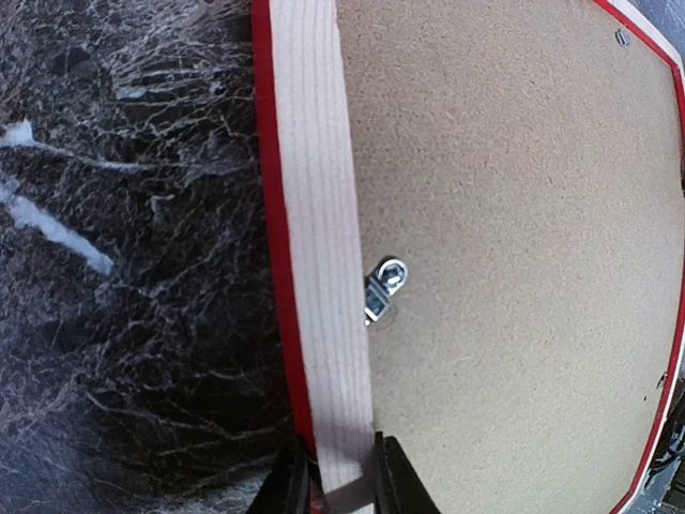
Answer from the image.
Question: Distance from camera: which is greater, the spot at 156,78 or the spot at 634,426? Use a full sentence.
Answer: Comparing the spot at 634,426 and the spot at 156,78, the more distant object is the spot at 634,426.

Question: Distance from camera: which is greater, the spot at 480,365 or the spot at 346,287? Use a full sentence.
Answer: Comparing the spot at 346,287 and the spot at 480,365, the more distant object is the spot at 480,365.

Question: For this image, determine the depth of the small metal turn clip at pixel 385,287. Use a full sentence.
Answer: Looking through the camera, the small metal turn clip at pixel 385,287 is about 9.3 centimetres away.

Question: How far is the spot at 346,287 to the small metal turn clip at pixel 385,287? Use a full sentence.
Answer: From the spot at 346,287 to the small metal turn clip at pixel 385,287 it is 1.6 centimetres.

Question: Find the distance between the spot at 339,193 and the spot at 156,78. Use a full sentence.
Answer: The real-world distance between the spot at 339,193 and the spot at 156,78 is approximately 5.3 centimetres.

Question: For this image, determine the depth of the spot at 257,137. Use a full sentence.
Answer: The camera sees the spot at 257,137 at a depth of 8.5 centimetres.

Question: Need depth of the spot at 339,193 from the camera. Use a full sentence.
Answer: The z-distance from the camera to the spot at 339,193 is 7.9 centimetres.

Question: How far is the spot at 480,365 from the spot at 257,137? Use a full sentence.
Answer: The direct distance between the spot at 480,365 and the spot at 257,137 works out to 9.5 centimetres.

